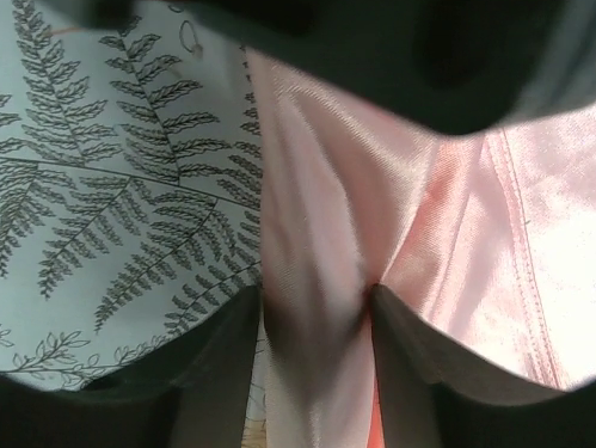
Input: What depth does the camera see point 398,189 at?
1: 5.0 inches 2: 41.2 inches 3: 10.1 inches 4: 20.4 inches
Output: 1
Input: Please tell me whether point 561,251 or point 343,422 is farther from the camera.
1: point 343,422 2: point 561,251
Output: 2
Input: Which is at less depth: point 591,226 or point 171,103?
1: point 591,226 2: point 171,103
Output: 2
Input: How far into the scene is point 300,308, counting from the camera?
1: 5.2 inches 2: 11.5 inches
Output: 1
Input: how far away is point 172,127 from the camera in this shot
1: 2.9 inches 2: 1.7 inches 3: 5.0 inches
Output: 3
